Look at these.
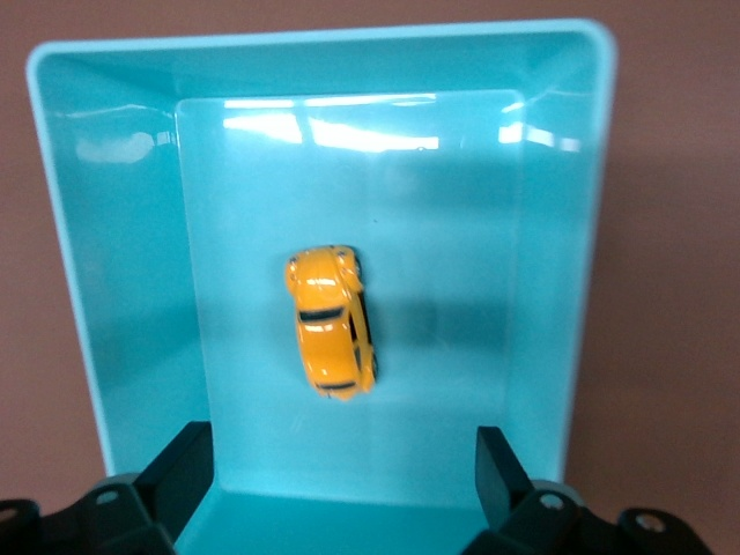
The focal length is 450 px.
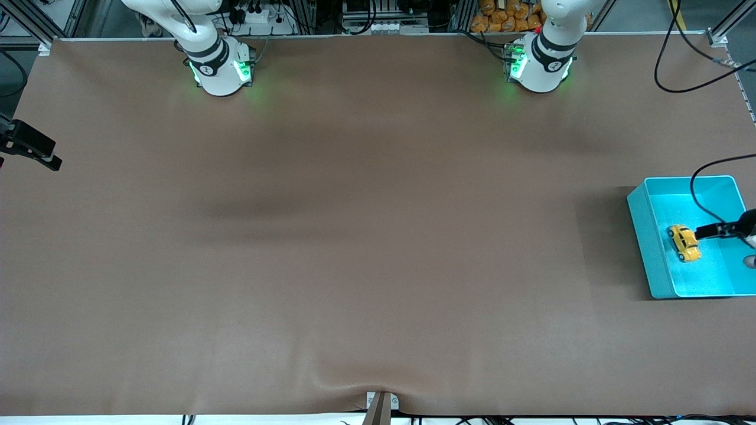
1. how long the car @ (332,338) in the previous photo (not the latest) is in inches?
4.0 inches
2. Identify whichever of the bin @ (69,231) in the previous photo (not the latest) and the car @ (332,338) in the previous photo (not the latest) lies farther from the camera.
The car
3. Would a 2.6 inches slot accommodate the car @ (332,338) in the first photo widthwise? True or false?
True
